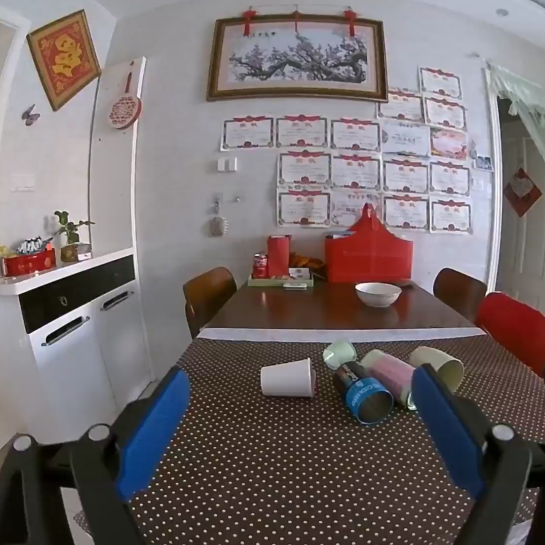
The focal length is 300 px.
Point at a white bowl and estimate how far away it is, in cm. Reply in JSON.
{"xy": [371, 298], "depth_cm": 105.1}
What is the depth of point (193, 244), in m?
1.62
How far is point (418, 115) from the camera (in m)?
1.41
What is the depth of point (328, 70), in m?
1.36
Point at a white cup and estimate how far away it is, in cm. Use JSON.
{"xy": [291, 378], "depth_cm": 50.9}
